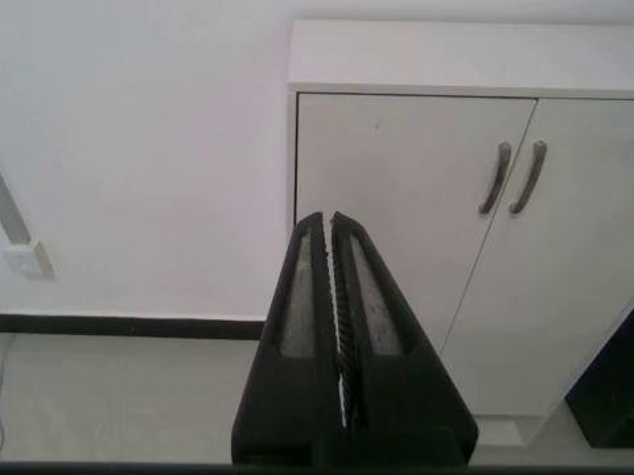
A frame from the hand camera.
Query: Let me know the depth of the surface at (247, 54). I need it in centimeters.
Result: The depth is 62.0 centimeters.
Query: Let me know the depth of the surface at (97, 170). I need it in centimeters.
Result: The depth is 72.2 centimeters.
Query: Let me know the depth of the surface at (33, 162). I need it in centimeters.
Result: The depth is 70.9 centimeters.
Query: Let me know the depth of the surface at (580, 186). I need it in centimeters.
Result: The depth is 47.9 centimeters.
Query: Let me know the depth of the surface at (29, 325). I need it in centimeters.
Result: The depth is 95.0 centimeters.
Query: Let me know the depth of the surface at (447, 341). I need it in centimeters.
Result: The depth is 64.4 centimeters.
